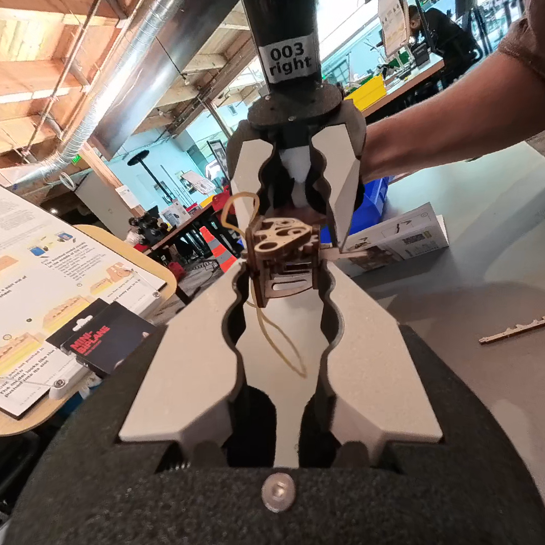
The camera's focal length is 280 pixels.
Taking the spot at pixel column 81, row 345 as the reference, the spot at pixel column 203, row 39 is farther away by three hundred sixty-eight centimetres.
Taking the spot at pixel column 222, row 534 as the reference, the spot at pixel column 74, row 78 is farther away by four hundred fifty-five centimetres.
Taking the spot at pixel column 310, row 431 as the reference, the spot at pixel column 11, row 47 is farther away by three hundred fifty-six centimetres.
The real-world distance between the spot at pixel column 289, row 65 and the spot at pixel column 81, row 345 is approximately forty-one centimetres.
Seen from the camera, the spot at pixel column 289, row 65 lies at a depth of twenty-two centimetres.
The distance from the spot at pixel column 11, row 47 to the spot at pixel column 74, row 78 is eighty-three centimetres.
